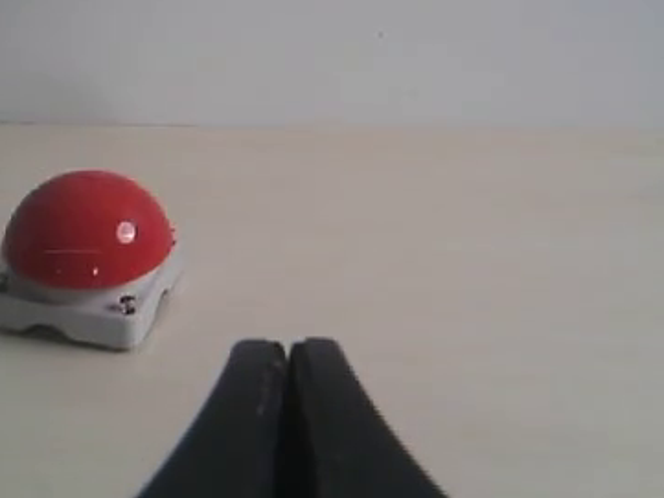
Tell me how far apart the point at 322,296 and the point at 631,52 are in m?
0.334

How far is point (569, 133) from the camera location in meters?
0.730

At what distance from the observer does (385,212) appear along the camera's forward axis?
61.3 centimetres

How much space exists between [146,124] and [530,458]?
1.342 ft

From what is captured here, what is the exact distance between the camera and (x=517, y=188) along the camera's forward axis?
648 millimetres

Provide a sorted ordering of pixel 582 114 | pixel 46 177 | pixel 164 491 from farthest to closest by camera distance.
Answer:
1. pixel 582 114
2. pixel 46 177
3. pixel 164 491

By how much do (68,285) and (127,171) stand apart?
0.192 meters

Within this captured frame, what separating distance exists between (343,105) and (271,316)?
0.818 feet

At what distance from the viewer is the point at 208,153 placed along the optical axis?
67.1 centimetres

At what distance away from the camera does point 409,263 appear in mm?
562

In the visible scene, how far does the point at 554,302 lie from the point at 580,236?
81mm

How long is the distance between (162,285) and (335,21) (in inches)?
10.37

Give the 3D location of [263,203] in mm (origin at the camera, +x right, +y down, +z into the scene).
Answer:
(-46, -31, 614)

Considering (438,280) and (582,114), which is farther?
(582,114)

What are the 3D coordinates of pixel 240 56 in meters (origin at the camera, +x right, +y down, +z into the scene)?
(-0.070, -0.146, 0.675)

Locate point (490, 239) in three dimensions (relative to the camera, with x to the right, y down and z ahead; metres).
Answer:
(0.101, -0.006, 0.591)

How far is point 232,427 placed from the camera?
9.4 cm

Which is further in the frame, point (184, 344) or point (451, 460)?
point (184, 344)

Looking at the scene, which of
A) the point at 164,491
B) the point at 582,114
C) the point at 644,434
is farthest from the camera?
the point at 582,114

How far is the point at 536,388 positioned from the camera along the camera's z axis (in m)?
0.475

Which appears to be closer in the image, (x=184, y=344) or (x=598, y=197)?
(x=184, y=344)

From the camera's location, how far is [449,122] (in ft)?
2.360

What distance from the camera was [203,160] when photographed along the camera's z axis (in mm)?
663
